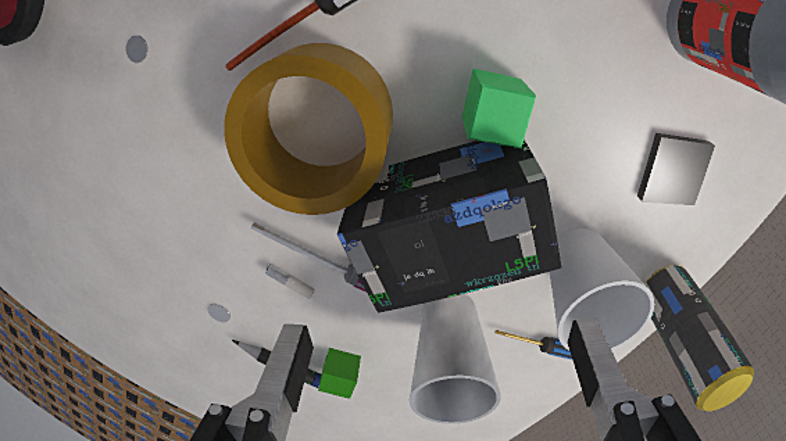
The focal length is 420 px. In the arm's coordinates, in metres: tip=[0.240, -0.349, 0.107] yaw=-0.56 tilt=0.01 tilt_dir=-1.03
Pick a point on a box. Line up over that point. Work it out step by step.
Box: at (452, 225)
Where the gripper would land: (436, 223)
Gap right in the image ≈ 0.009 m
Gap up in the image ≈ -0.001 m
Image right, in the arm's axes = (cos(yaw), sin(yaw)) = (cos(-0.56), sin(-0.56)) = (0.847, -0.531)
Image up, in the arm's axes = (-sin(yaw), cos(yaw)) = (0.531, 0.847)
Move = gap right × image right + gap up × image up = 0.009 × (0.847, -0.531) + (-0.001) × (0.531, 0.847) = (0.007, -0.006) m
Goal = tip + move = (0.240, -0.349) + (0.007, -0.006) = (0.247, -0.355) m
Distance to move = √(0.007² + (-0.006)²) = 0.009 m
Already lined up (within 0.02 m)? 0.009 < 0.02, so yes
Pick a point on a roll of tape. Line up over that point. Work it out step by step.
Roll of tape: at (286, 169)
Where the gripper would land: (436, 223)
Gap right in the image ≈ -0.099 m
Gap up in the image ≈ 0.009 m
Image right, in the arm's axes = (cos(yaw), sin(yaw)) = (cos(-0.56), sin(-0.56)) = (0.847, -0.531)
Image up, in the arm's axes = (-sin(yaw), cos(yaw)) = (0.531, 0.847)
Move = gap right × image right + gap up × image up = -0.099 × (0.847, -0.531) + 0.009 × (0.531, 0.847) = (-0.079, 0.060) m
Goal = tip + move = (0.240, -0.349) + (-0.079, 0.060) = (0.161, -0.289) m
Distance to move = √((-0.079)² + 0.060²) = 0.099 m
Already lined up (within 0.02 m)? 0.099 ≥ 0.02, so no
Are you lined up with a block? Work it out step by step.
Block: at (497, 108)
Where the gripper would land: (436, 223)
Gap right in the image ≈ 0.036 m
Gap up in the image ≈ 0.053 m
Image right, in the arm's axes = (cos(yaw), sin(yaw)) = (cos(-0.56), sin(-0.56)) = (0.847, -0.531)
Image up, in the arm's axes = (-sin(yaw), cos(yaw)) = (0.531, 0.847)
Move = gap right × image right + gap up × image up = 0.036 × (0.847, -0.531) + 0.053 × (0.531, 0.847) = (0.059, 0.026) m
Goal = tip + move = (0.240, -0.349) + (0.059, 0.026) = (0.299, -0.323) m
Distance to move = √(0.059² + 0.026²) = 0.064 m
Lined up (within 0.02 m)? 0.064 ≥ 0.02, so no
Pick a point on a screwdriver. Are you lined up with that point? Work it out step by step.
Screwdriver: at (313, 254)
Where the gripper would land: (436, 223)
Gap right in the image ≈ -0.095 m
Gap up in the image ≈ -0.069 m
Image right, in the arm's axes = (cos(yaw), sin(yaw)) = (cos(-0.56), sin(-0.56)) = (0.847, -0.531)
Image up, in the arm's axes = (-sin(yaw), cos(yaw)) = (0.531, 0.847)
Move = gap right × image right + gap up × image up = -0.095 × (0.847, -0.531) + (-0.069) × (0.531, 0.847) = (-0.117, -0.008) m
Goal = tip + move = (0.240, -0.349) + (-0.117, -0.008) = (0.123, -0.357) m
Distance to move = √((-0.117)² + (-0.008)²) = 0.117 m
Lined up (within 0.02 m)? 0.117 ≥ 0.02, so no
